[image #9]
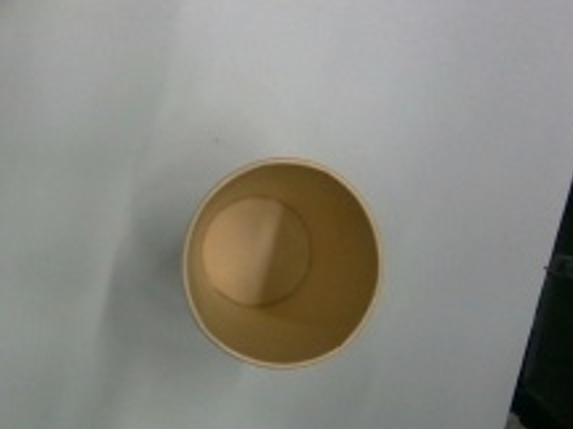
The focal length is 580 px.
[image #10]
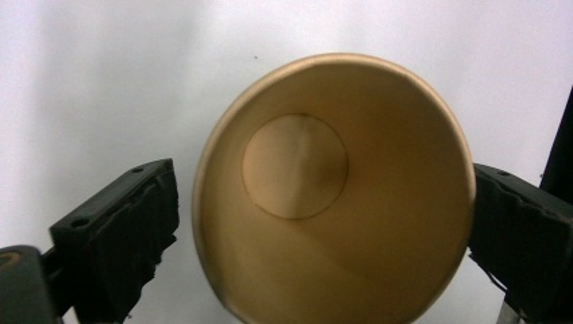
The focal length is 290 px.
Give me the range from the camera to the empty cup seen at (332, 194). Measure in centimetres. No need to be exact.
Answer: 15 centimetres
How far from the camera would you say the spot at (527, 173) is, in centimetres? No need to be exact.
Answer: 17 centimetres
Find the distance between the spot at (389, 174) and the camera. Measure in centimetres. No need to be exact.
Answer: 10 centimetres
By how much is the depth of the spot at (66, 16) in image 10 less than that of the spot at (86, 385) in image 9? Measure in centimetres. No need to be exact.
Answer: 14 centimetres
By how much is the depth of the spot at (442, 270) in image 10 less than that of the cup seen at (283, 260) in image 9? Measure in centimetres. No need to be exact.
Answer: 21 centimetres
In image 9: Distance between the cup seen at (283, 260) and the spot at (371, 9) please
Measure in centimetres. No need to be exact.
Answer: 13 centimetres
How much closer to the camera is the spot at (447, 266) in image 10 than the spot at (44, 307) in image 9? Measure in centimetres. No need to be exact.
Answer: 19 centimetres
